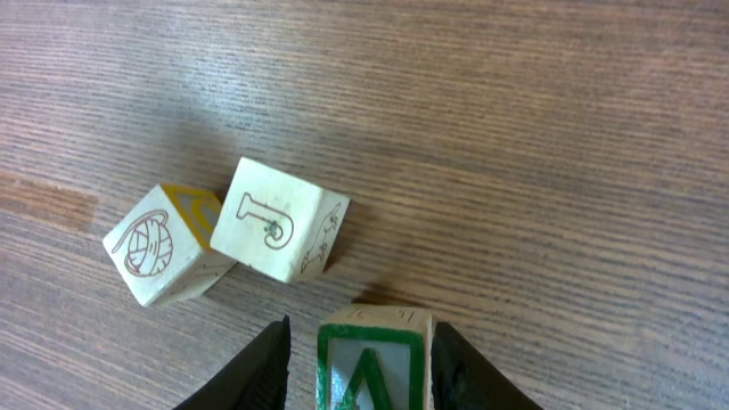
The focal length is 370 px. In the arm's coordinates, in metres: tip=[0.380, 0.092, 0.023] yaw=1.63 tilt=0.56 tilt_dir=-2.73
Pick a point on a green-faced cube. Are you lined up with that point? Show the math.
Green-faced cube: pixel (373, 366)
Going straight down, the gripper lands at: (360, 339)
Error right in the image ≈ 0.004 m
Error up in the image ≈ -0.005 m
Image right, in the arm's axes = (cos(yaw), sin(yaw)) = (cos(1.63), sin(1.63)) = (-0.059, 0.998)
Image up, in the arm's axes = (-sin(yaw), cos(yaw)) = (-0.998, -0.059)
Move = error right × image right + error up × image up = 0.004 × (-0.059, 0.998) + (-0.005) × (-0.998, -0.059) = (0.005, 0.004) m
Goal = tip + move = (0.380, 0.092) + (0.005, 0.004) = (0.385, 0.096) m
Distance to move = √(0.005² + 0.004²) = 0.006 m
Lined up (within 0.02 m)? 0.006 < 0.02, so yes
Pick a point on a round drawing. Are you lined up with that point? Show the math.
Round drawing: pixel (150, 239)
Going straight down, the gripper lands at: (360, 339)
Error right in the image ≈ -0.072 m
Error up in the image ≈ 0.024 m
Image right, in the arm's axes = (cos(yaw), sin(yaw)) = (cos(1.63), sin(1.63)) = (-0.059, 0.998)
Image up, in the arm's axes = (-sin(yaw), cos(yaw)) = (-0.998, -0.059)
Move = error right × image right + error up × image up = -0.072 × (-0.059, 0.998) + 0.024 × (-0.998, -0.059) = (-0.020, -0.073) m
Goal = tip + move = (0.380, 0.092) + (-0.020, -0.073) = (0.360, 0.019) m
Distance to move = √((-0.020)² + (-0.073)²) = 0.076 m
Lined up (within 0.02 m)? 0.076 ≥ 0.02, so no
